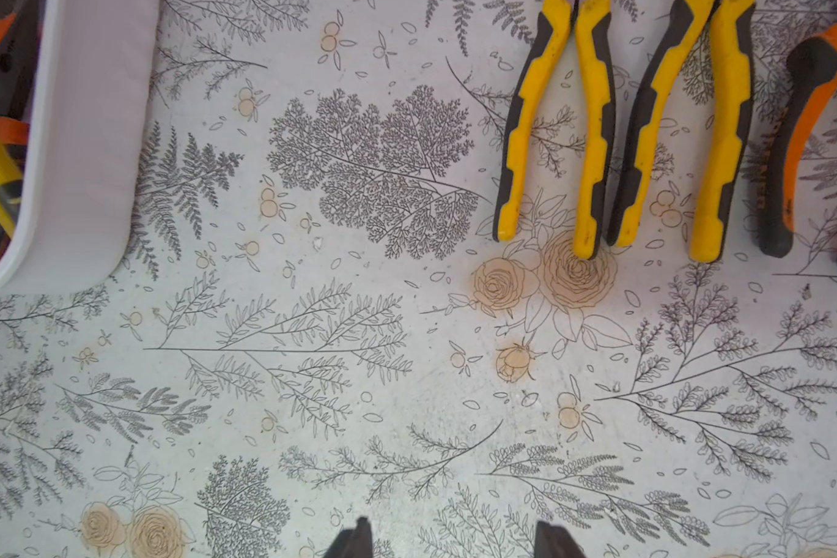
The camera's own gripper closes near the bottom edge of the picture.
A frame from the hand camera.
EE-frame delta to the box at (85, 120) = 0.19 m to the left / 0.08 m up / 0.17 m forward.
